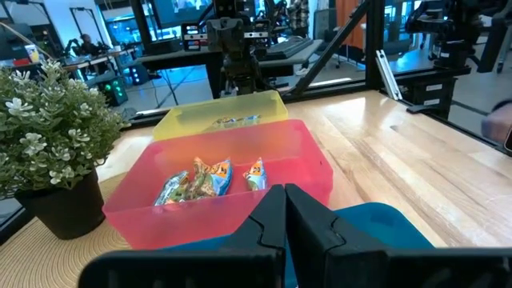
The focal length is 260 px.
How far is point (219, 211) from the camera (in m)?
0.269
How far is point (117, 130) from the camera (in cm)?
33.6
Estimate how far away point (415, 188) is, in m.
0.343
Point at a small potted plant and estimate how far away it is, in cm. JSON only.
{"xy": [61, 126], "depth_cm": 29.7}
